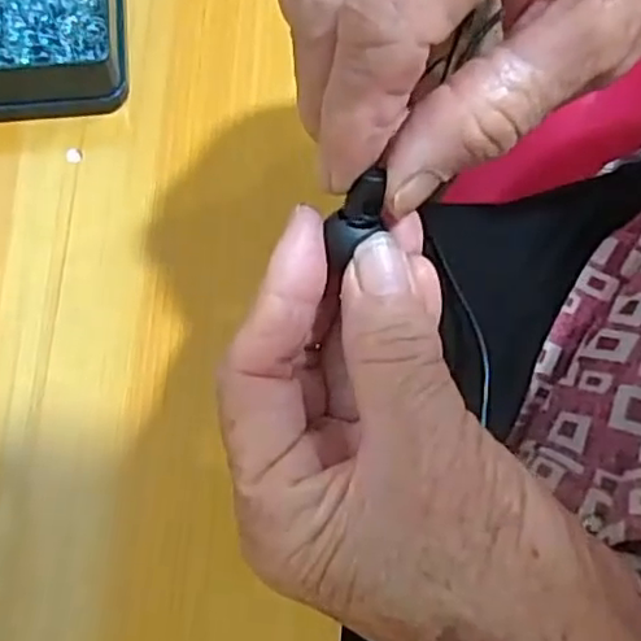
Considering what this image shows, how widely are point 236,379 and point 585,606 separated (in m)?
0.090

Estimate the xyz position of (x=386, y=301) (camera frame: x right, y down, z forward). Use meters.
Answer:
(0.016, -0.005, 0.194)

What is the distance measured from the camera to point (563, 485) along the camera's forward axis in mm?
311

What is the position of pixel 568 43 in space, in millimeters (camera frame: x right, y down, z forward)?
(56, -63, 177)

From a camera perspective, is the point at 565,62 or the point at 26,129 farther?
the point at 26,129

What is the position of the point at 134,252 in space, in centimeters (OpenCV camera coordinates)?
(-7.1, -2.6, 29.0)

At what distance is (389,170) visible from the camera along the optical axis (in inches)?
7.43

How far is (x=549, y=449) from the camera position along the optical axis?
0.325 m

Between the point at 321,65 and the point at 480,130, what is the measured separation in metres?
0.040

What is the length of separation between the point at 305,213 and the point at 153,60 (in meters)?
0.158

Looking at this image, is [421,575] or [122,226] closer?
[421,575]

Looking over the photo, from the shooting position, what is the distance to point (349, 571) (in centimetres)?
18.0

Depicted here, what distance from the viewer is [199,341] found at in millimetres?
283

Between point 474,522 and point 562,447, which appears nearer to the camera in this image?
point 474,522

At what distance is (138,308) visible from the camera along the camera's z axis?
0.935 ft

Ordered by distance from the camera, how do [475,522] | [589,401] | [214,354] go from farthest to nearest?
[589,401] > [214,354] > [475,522]

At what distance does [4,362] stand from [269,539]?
0.463 ft

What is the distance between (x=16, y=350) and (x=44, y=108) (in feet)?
0.322

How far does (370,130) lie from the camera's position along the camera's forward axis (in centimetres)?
17.6

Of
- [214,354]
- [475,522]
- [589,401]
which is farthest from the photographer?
[589,401]

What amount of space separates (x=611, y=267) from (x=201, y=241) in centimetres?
18.2

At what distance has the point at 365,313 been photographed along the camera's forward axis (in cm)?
19.3

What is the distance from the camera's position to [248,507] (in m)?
0.188
